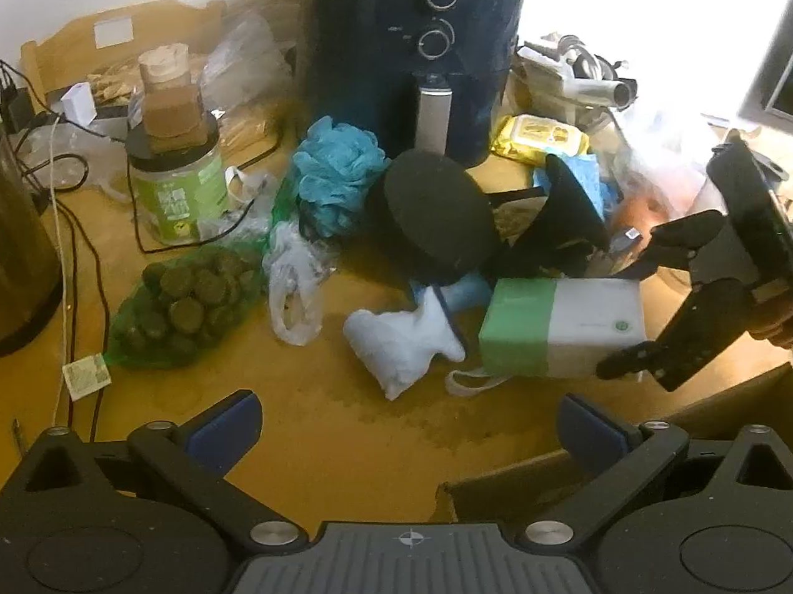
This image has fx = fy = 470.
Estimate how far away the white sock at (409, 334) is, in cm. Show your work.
Physical size ≈ 7.5 cm
Endpoints: (362, 362), (445, 314)
Apparent size = sqrt((445 - 362)^2 + (362 - 314)^2) = 96 px
Distance from the camera = focal length * physical size / apparent size = 470 * 7.5 / 96 = 36.7 cm
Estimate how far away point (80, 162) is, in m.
0.467
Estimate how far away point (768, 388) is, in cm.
23.4
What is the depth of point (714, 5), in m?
0.742
